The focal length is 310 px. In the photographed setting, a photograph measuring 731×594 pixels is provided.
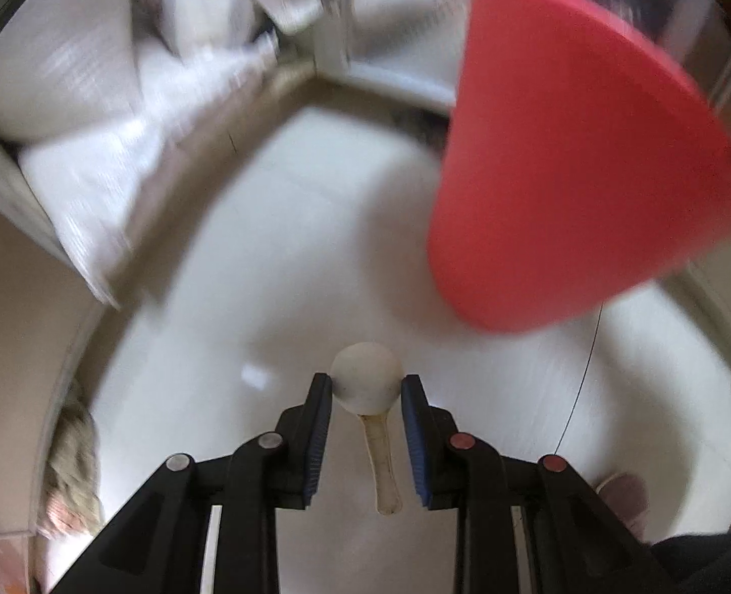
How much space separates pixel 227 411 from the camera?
0.19 meters

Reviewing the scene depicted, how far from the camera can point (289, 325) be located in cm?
22.2

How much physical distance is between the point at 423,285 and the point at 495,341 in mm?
72

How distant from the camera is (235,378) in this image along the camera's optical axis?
0.670 feet

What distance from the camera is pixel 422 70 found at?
281 mm

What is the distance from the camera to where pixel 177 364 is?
205 millimetres

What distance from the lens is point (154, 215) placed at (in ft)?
0.64

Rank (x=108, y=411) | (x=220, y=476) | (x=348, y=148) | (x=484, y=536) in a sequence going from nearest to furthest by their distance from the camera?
(x=484, y=536) < (x=220, y=476) < (x=108, y=411) < (x=348, y=148)

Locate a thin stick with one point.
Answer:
[385, 473]

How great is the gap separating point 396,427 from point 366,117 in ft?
0.99

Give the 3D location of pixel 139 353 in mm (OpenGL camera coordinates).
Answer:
(-188, -46, -204)

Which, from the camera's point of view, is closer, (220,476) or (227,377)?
(220,476)

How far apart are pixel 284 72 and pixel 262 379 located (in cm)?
31.3

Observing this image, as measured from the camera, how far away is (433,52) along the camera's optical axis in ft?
0.84

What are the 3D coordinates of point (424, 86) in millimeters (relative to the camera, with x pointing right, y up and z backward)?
(69, 247, -297)

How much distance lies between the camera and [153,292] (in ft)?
0.72

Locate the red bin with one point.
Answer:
(572, 165)

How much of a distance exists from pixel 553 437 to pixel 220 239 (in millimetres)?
324

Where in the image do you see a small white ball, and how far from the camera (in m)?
[367,377], 0.118 m

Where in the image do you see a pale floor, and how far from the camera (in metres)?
[269, 246], 0.243 metres
